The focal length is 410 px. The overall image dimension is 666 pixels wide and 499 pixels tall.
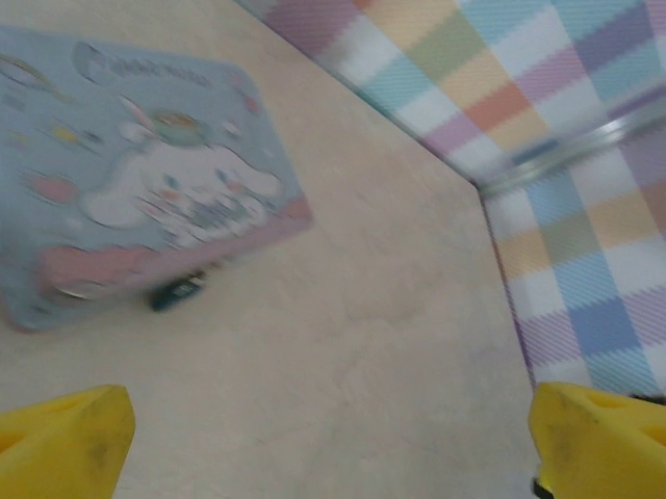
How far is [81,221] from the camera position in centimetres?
17.2

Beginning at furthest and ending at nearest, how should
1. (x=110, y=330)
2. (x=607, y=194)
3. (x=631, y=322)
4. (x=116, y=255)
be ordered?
1. (x=607, y=194)
2. (x=631, y=322)
3. (x=110, y=330)
4. (x=116, y=255)

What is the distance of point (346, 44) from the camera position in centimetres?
54.2

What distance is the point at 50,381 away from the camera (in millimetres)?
208

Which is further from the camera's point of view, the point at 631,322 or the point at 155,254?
the point at 631,322

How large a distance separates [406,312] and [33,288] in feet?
1.261

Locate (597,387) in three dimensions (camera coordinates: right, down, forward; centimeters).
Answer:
(46.0, 23.2, 68.7)

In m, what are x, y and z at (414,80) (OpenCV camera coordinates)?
(0.132, -0.257, 0.612)

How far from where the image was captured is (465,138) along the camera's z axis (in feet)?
2.466

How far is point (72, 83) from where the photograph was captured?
0.627 feet

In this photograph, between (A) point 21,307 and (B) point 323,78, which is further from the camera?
(B) point 323,78

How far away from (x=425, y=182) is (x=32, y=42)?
562 mm

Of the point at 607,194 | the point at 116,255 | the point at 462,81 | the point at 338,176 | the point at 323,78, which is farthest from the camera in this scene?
the point at 607,194

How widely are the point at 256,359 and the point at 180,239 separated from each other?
13.4 cm

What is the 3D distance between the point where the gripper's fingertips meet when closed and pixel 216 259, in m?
0.148

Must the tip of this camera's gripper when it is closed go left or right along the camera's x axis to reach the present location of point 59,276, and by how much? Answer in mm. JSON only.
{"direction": "left", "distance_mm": 105}

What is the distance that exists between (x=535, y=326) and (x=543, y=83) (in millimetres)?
437

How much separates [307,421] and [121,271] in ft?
0.663

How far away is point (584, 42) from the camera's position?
1.921 ft

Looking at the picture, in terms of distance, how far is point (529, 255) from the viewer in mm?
819

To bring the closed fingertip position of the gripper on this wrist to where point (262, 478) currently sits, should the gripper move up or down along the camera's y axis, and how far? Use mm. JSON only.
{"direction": "down", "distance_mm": 119}

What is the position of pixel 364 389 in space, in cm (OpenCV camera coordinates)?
(3.5, 12.9, 38.0)

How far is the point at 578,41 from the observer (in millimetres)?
582

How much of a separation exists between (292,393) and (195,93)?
22.6cm

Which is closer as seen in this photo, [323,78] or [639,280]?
[323,78]

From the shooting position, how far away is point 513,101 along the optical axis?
2.225 feet

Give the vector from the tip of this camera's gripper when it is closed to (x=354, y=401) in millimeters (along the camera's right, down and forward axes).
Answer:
(24, 100, 272)
